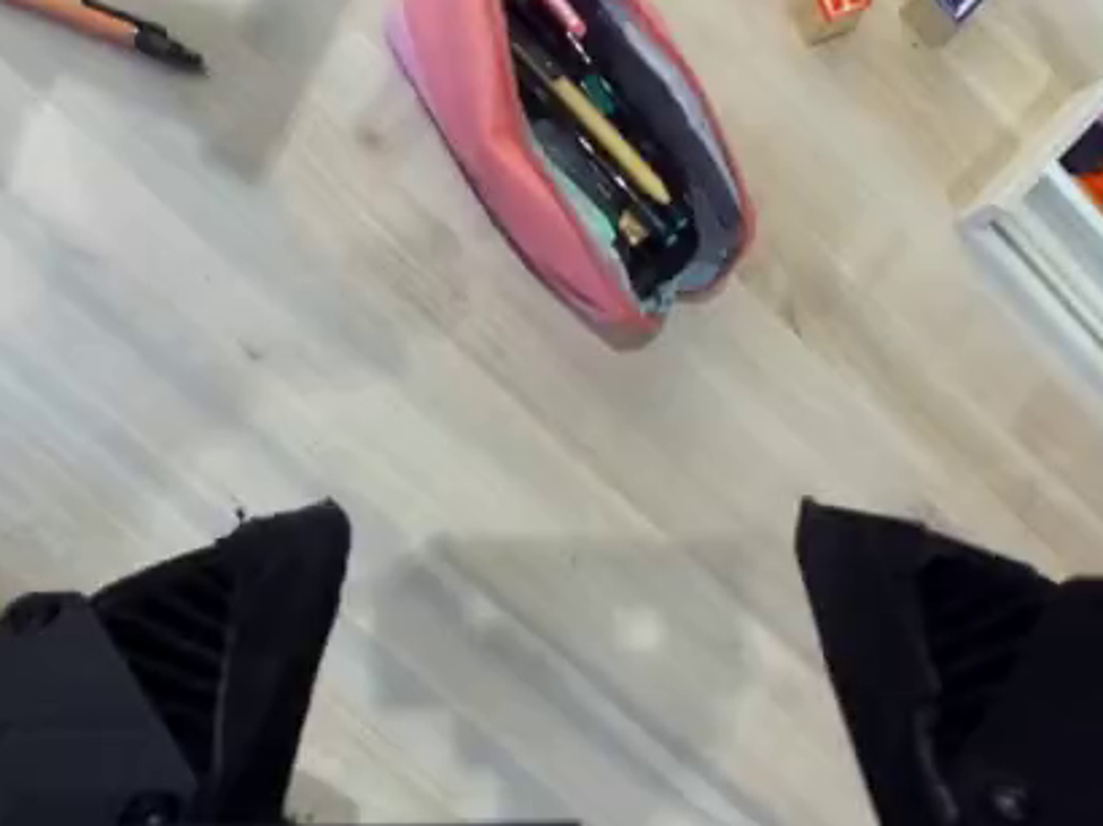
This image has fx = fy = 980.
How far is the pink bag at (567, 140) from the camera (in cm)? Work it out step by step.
True size ≈ 12.5 cm
Edge pixels: (479, 193), (688, 70)
Apparent size = √((688 − 479)² + (193 − 70)²) = 243 px
Depth = focal length × true size ÷ apparent size = 980 × 12.5 ÷ 243 = 50.4 cm
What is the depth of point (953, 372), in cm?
57.7
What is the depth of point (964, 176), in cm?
58.0
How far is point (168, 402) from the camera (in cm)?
50.8
